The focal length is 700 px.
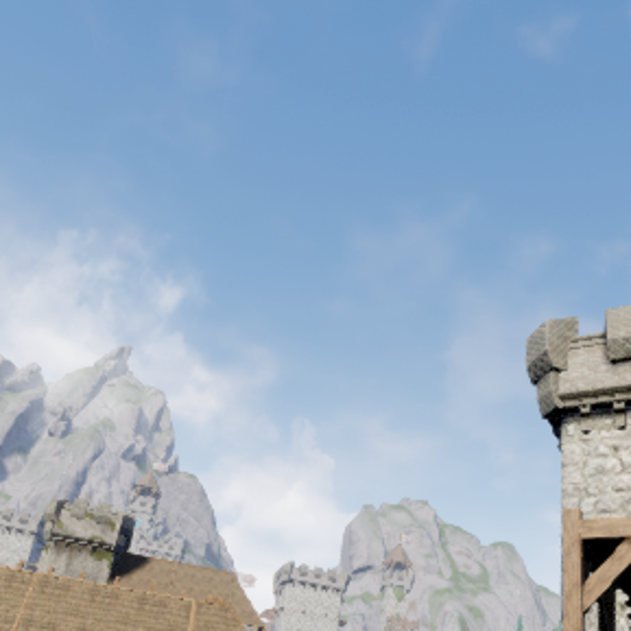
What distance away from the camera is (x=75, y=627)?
2321cm

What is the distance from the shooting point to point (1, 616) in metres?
22.8

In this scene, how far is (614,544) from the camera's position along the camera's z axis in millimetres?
10594

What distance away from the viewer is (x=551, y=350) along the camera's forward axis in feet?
76.8

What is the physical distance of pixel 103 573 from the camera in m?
62.4

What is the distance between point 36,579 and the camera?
24675 mm

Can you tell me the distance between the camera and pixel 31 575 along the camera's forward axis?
2484cm

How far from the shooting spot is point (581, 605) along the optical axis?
9933 mm
